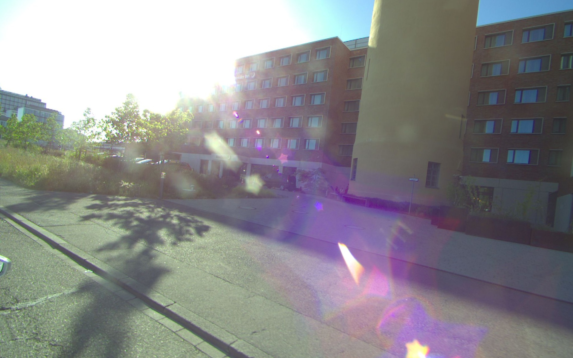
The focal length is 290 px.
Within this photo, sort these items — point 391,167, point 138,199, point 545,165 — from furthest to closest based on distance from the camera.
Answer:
1. point 545,165
2. point 391,167
3. point 138,199

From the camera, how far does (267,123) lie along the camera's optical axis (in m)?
45.1

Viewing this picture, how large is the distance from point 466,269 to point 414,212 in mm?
14524

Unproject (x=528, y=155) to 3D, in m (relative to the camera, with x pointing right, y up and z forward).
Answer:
(24.17, 3.05, 29.63)

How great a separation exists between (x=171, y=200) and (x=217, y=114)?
42.9m

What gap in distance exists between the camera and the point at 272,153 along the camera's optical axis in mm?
44197

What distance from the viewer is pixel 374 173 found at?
23286 millimetres

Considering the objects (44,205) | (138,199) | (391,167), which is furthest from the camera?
(391,167)

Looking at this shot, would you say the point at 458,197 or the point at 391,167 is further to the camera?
the point at 391,167

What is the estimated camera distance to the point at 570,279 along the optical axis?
6.64 m

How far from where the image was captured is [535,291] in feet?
18.9

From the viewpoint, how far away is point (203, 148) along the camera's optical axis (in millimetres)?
54294

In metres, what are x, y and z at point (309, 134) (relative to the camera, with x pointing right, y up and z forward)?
(3.04, 6.94, 40.44)

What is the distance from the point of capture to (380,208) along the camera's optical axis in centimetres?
2146

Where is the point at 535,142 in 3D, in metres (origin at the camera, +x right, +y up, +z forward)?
(24.55, 4.25, 29.19)

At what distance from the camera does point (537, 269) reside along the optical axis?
7.21 m

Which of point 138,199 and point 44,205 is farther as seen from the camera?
point 138,199

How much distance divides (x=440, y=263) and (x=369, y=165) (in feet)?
56.5

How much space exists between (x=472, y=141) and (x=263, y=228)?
105ft

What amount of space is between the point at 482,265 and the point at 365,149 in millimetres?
17840

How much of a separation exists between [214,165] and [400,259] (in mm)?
54566

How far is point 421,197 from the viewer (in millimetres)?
21775

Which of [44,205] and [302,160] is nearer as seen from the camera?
[44,205]
